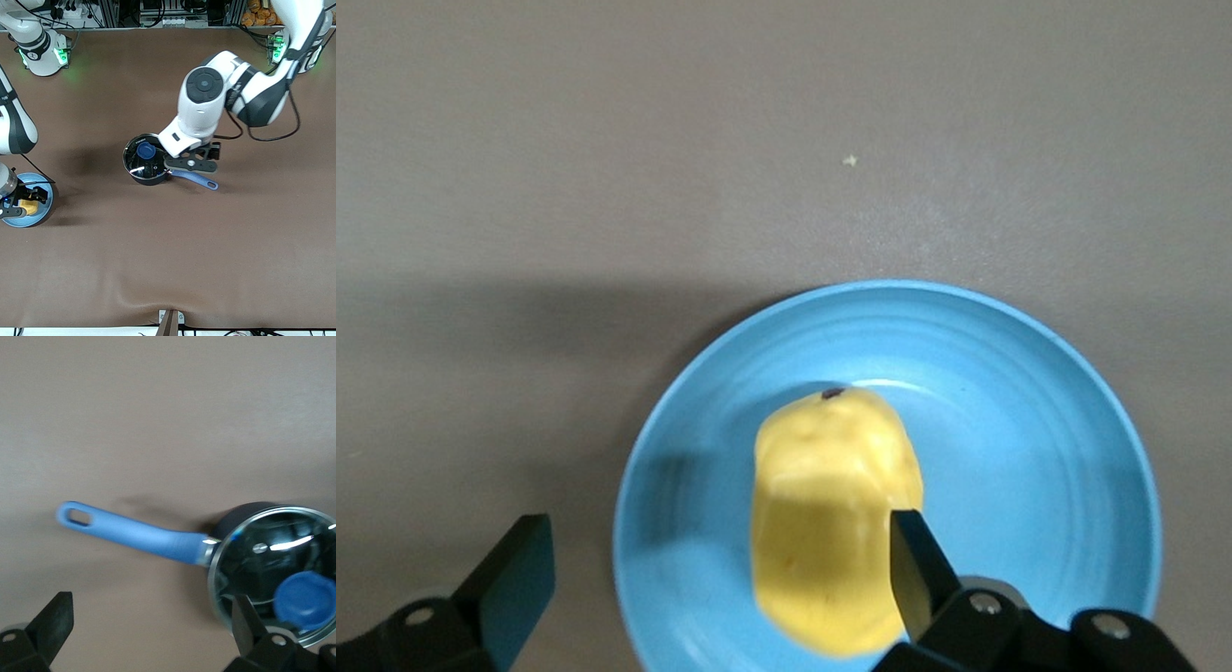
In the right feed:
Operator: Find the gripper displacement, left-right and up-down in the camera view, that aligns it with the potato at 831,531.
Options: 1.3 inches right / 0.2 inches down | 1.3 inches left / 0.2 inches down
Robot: 1.3 inches right / 0.2 inches down
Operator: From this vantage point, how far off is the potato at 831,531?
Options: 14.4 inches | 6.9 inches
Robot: 6.9 inches
